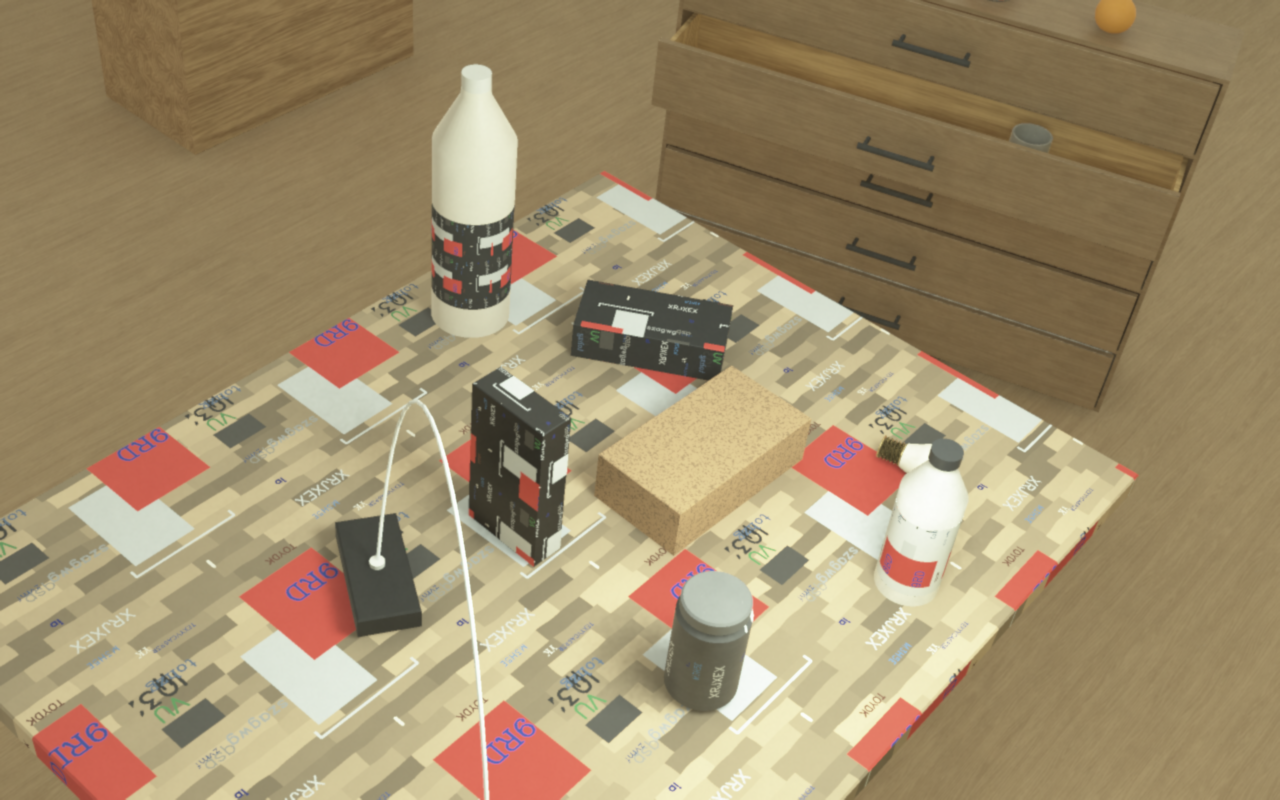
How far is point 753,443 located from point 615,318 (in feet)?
0.799

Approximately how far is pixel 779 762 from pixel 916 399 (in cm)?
52.3

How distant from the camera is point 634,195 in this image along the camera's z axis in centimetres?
197.0

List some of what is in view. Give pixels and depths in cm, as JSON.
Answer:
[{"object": "jar", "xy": [708, 640], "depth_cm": 131.9}, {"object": "bottle", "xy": [472, 211], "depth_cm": 162.2}]

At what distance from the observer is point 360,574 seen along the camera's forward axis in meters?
1.437

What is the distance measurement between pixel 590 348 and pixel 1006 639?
40.46 inches

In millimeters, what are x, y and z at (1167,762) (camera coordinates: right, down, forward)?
(768, 528, 2270)

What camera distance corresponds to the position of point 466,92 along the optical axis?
1.562 metres

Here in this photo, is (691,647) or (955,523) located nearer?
(691,647)

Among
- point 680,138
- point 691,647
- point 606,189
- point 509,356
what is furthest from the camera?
point 680,138

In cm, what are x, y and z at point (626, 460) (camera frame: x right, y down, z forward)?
(-1.3, 5.9, 153.0)

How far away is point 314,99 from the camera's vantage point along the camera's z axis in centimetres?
334.5

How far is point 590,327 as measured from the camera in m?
1.698

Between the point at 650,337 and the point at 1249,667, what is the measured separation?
4.191ft

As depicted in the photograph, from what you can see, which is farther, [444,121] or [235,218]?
[235,218]

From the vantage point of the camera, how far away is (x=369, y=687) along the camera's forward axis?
4.512 ft

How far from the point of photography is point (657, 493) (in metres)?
1.500

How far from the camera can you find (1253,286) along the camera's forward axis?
317.0cm
